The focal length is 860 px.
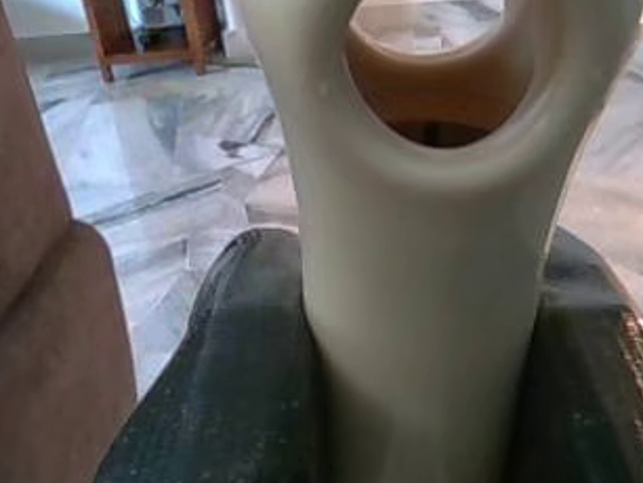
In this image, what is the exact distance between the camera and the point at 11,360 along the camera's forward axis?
0.80m

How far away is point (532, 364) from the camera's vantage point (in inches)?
2.96

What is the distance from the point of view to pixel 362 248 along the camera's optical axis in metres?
0.07

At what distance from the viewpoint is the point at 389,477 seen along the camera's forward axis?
0.08 metres

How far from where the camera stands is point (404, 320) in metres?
0.07

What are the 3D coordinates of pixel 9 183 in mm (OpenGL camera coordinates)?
(-303, 56, -837)

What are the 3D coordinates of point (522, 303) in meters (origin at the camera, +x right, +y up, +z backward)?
(0.016, -0.005, -0.069)

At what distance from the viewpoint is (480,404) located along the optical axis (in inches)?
2.90

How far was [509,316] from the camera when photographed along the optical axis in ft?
0.23

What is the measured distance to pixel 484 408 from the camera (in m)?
0.07

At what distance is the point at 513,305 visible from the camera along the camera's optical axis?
2.69 inches

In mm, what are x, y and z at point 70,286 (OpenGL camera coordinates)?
(-259, -46, -889)
